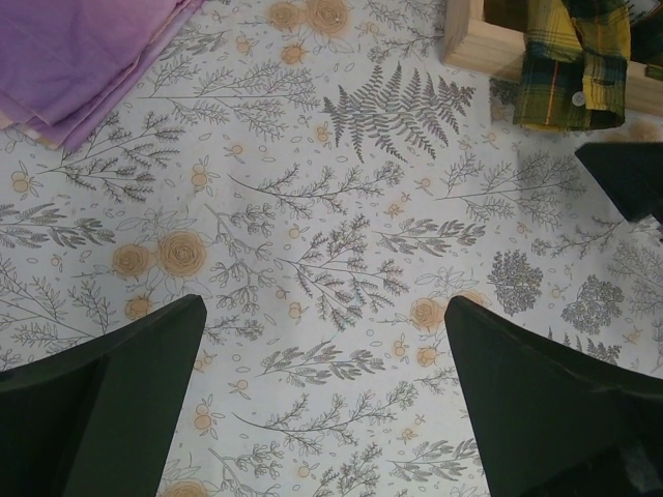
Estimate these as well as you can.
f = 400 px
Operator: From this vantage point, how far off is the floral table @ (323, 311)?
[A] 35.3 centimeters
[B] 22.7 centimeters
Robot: A
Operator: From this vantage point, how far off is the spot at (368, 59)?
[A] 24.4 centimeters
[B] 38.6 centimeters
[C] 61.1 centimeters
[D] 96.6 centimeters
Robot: B
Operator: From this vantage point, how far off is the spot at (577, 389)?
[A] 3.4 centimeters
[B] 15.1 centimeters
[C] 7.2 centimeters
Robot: C
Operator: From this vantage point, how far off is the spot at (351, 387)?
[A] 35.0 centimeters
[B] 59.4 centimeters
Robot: A
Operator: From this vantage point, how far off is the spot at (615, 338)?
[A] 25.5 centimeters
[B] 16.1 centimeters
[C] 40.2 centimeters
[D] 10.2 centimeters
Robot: C
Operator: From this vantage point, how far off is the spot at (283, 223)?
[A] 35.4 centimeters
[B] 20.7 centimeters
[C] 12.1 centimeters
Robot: A
